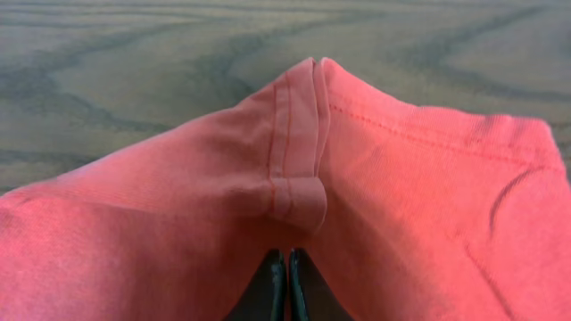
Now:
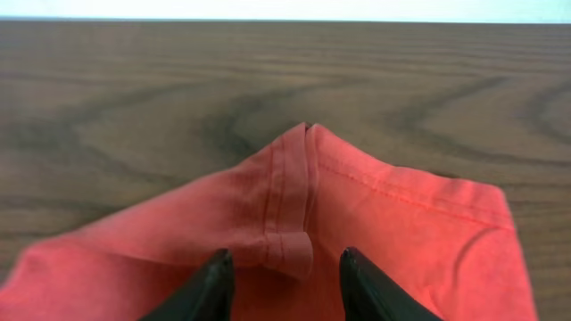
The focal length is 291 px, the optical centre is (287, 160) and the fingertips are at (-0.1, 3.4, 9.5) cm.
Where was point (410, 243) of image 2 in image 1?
[438, 189]
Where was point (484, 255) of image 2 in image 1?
[526, 199]
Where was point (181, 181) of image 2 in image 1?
[172, 126]
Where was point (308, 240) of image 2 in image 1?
[320, 185]
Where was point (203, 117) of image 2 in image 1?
[196, 59]
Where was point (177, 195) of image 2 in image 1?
[166, 138]
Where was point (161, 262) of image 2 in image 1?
[151, 212]
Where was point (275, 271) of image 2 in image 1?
[283, 222]
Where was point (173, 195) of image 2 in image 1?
[162, 138]
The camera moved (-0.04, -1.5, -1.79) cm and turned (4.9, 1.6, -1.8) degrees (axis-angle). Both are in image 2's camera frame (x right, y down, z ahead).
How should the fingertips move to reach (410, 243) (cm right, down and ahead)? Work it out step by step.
In image 1: (438, 189)
Lens distortion: small
Corrected for the turn = (438, 189) rotated by (-4.9, -1.6, 1.8) degrees = (428, 218)
Parallax in y = 218 − 243 = -25 px
Pixels from centre = 218 − 160 = 58 px
Depth = (focal length × move down − pixels from centre × move ahead) ÷ parallax = (291 × (-1.5) − 58 × (-1.79)) ÷ (-25) = (-436.5 − (-103.82)) ÷ (-25) = -332.68 ÷ (-25) = 13.3 cm
Right of the camera = (x − centre x) × depth ÷ focal length = (410 − 287) × 13.3 ÷ 291 = 5.6 cm
Down from the camera = (y − centre y) × depth ÷ focal length = (243 − 160) × 13.3 ÷ 291 = 3.8 cm
Offset = (right, down, depth) − fingertips = (5.6, 3.8, 13.3) − (-0.1, 3.4, 9.5) = (5.7, 0.4, 3.8) cm
Between the fingers? no
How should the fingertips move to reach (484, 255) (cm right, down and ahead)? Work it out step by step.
In image 1: (526, 199)
Lens distortion: small
Corrected for the turn = (526, 199) rotated by (-4.9, -1.6, 1.8) degrees = (515, 231)
Parallax in x = 515 − 484 = 31 px
Pixels from centre = 515 − 287 = 228 px
Depth = (focal length × move right − pixels from centre × move ahead) ÷ parallax = (291 × (-0.04) − 228 × (-1.79)) ÷ 31 = (-11.64 − (-408.12)) ÷ 31 = 396.48 ÷ 31 = 12.8 cm
Right of the camera = (x − centre x) × depth ÷ focal length = (484 − 287) × 12.8 ÷ 291 = 8.7 cm
Down from the camera = (y − centre y) × depth ÷ focal length = (255 − 160) × 12.8 ÷ 291 = 4.2 cm
Offset = (right, down, depth) − fingertips = (8.7, 4.2, 12.8) − (-0.1, 3.4, 9.5) = (8.8, 0.8, 3.3) cm
Between the fingers? no
